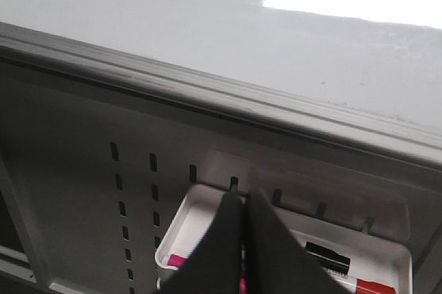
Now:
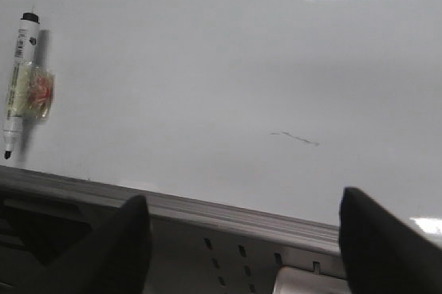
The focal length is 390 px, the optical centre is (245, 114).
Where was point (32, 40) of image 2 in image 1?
out of view
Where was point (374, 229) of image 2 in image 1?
on the gripper
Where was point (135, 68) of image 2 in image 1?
out of view
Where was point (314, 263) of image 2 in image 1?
[232, 179]
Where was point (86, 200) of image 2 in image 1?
out of view
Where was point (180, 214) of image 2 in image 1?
[84, 62]
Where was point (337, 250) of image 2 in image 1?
[267, 114]
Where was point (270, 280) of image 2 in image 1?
[175, 204]
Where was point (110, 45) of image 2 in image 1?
out of view
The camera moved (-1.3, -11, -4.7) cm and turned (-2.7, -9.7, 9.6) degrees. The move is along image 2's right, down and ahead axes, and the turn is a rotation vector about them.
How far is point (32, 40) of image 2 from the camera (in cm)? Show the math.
Match in image 1: out of view, so can't triangulate
Depth ≈ 35.3 cm
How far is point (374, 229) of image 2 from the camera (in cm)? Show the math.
Match in image 1: it moves with the camera, so can't triangulate
Depth ≈ 9.0 cm
